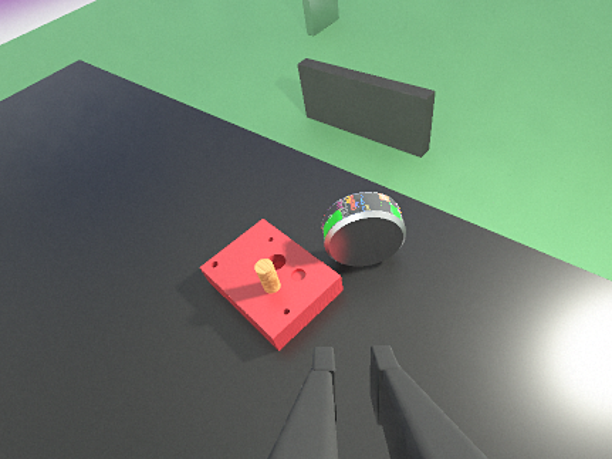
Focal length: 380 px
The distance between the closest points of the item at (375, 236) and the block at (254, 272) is 1.0 centimetres.
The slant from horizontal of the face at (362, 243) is 90°.
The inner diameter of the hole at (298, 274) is 1.6 centimetres.
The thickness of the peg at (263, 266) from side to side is 1.8 centimetres.
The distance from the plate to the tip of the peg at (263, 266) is 3.5 centimetres.
